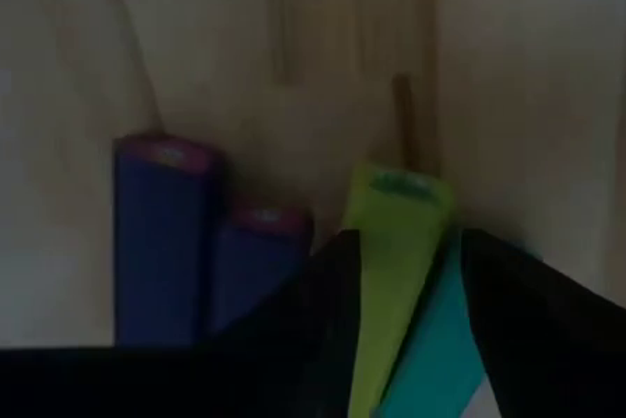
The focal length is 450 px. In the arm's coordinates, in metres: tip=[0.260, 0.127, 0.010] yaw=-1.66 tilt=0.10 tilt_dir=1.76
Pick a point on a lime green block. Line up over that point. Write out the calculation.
Lime green block: at (391, 243)
Spot straight below the gripper: (413, 249)
Gap right in the picture: about -0.005 m
Gap up in the picture: about 0.003 m
Picture right, in the arm's axes = (cos(yaw), sin(yaw)) = (cos(-1.66), sin(-1.66)) = (-0.089, -0.996)
Picture up, in the arm's axes = (-sin(yaw), cos(yaw)) = (0.996, -0.089)
Move = gap right * picture right + gap up * picture up = -0.005 * (-0.089, -0.996) + 0.003 * (0.996, -0.089) = (0.003, 0.005) m
Target = tip + move = (0.260, 0.127) + (0.003, 0.005) = (0.263, 0.132) m
Length of the move = sqrt(0.003^2 + 0.005^2) = 0.006 m
Lined up already (within 0.02 m)? 0.006 < 0.02, so yes
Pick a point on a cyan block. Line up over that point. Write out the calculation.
Cyan block: at (432, 351)
Spot straight below the gripper: (413, 249)
Gap right in the picture: about 0.007 m
Gap up in the picture: about -0.029 m
Picture right, in the arm's axes = (cos(yaw), sin(yaw)) = (cos(-1.66), sin(-1.66)) = (-0.089, -0.996)
Picture up, in the arm's axes = (-sin(yaw), cos(yaw)) = (0.996, -0.089)
Move = gap right * picture right + gap up * picture up = 0.007 * (-0.089, -0.996) + (-0.029) * (0.996, -0.089) = (-0.030, -0.004) m
Target = tip + move = (0.260, 0.127) + (-0.030, -0.004) = (0.230, 0.123) m
Length of the move = sqrt((-0.030)^2 + (-0.004)^2) = 0.030 m
Lined up already (within 0.02 m)? 0.030 >= 0.02, so no
